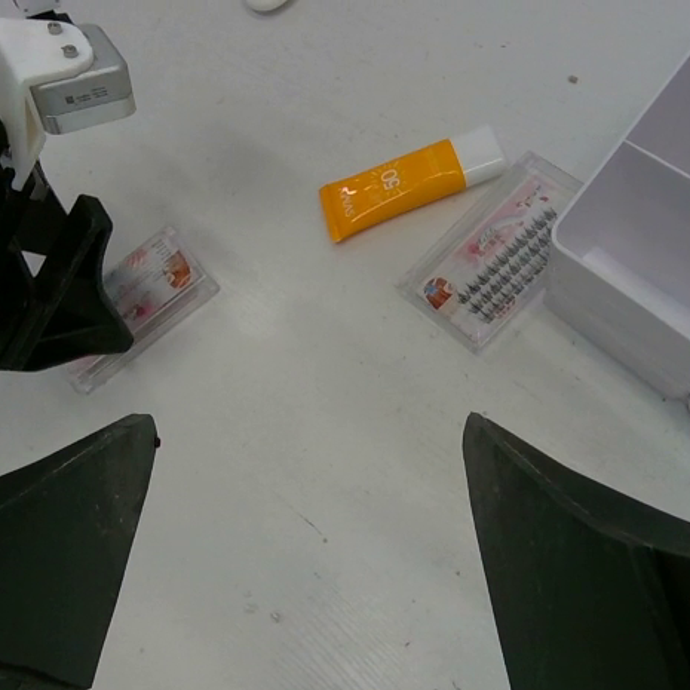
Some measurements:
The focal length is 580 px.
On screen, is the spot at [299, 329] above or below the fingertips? Above.
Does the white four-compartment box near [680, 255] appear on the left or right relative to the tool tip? Right.
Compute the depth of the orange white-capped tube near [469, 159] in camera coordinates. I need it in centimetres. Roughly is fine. 35 cm.
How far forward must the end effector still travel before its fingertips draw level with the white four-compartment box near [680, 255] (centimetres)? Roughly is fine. 14 cm.
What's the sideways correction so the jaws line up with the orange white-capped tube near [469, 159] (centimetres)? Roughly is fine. Right by 9 cm.
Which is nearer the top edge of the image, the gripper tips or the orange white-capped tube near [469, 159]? The orange white-capped tube near [469, 159].
